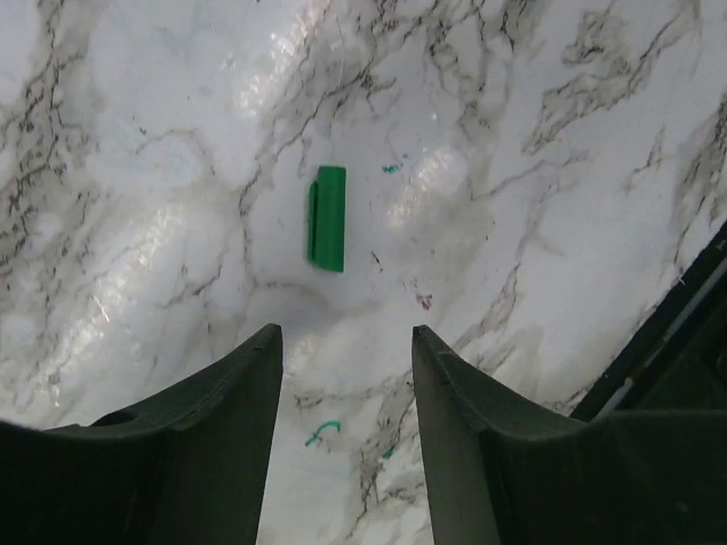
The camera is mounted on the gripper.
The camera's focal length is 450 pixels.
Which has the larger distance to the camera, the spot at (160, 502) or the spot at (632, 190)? The spot at (632, 190)
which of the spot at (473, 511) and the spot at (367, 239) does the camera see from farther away The spot at (367, 239)
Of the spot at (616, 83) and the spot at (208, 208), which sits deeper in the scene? The spot at (616, 83)
